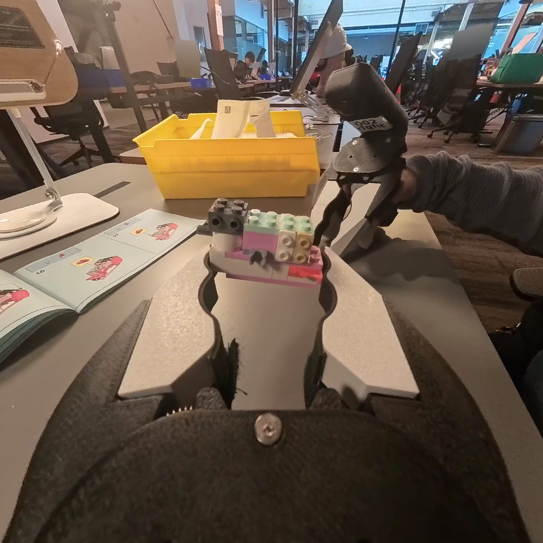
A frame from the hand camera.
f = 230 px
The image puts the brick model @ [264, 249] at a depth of 11 centimeters.
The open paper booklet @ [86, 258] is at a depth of 29 centimeters.
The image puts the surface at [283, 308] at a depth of 22 centimeters.
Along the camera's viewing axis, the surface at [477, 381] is 17 centimeters out.
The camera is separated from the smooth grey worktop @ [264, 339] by 20 centimeters.
